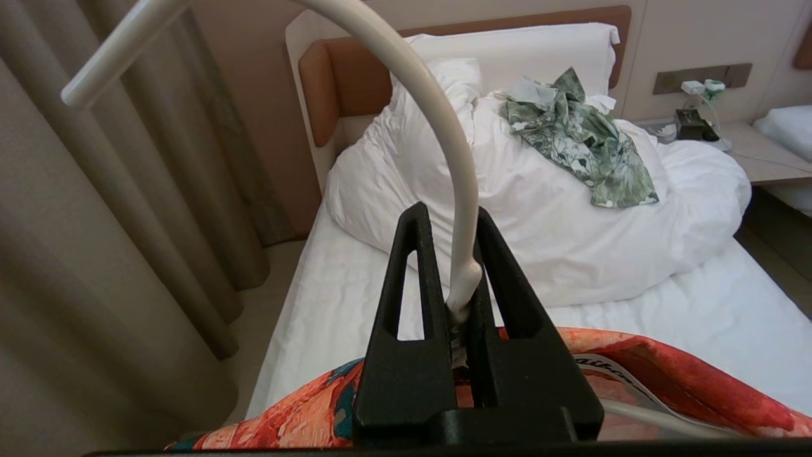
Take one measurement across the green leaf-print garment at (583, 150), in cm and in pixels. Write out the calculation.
Physical size ≈ 41.4 cm
Edge pixels: (524, 78), (629, 206)
Size in pixels = √((629 - 524)² + (206 - 78)²) = 166 px
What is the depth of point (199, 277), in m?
1.74
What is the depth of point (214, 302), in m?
1.83
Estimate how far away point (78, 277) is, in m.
1.19
